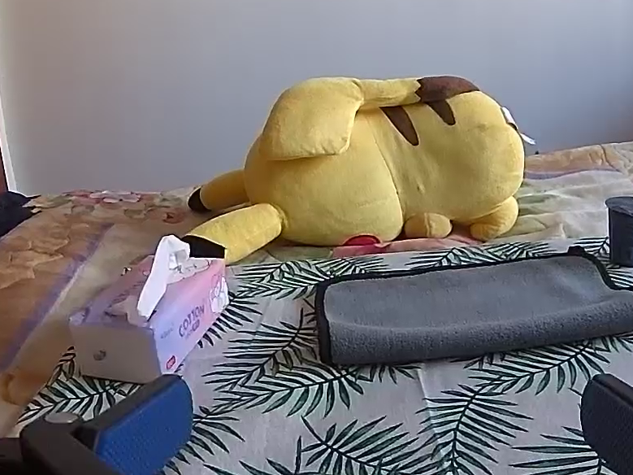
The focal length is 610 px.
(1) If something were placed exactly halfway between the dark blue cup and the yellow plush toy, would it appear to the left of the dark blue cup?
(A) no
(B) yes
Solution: (B)
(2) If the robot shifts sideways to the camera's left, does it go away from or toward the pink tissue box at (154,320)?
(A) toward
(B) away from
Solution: (A)
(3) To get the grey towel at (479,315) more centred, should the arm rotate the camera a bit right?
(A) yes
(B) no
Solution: (A)
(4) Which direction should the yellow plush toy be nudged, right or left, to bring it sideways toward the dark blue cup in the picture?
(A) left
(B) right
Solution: (B)
